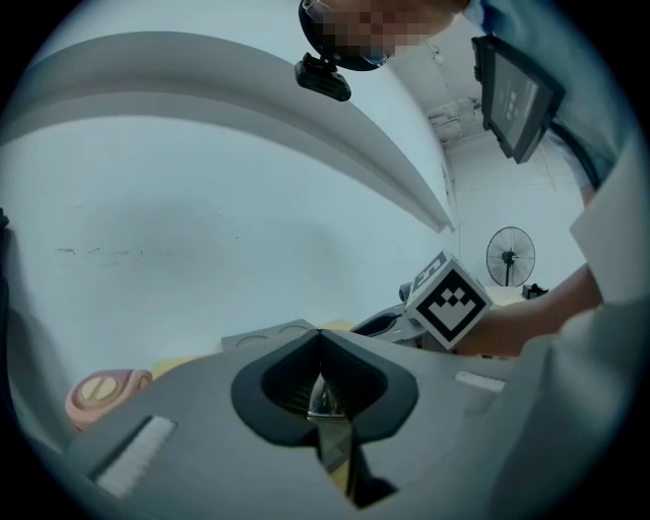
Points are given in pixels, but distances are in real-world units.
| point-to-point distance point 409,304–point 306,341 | 0.102 m |
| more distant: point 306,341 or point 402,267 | point 402,267 |
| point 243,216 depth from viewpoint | 0.344 m |
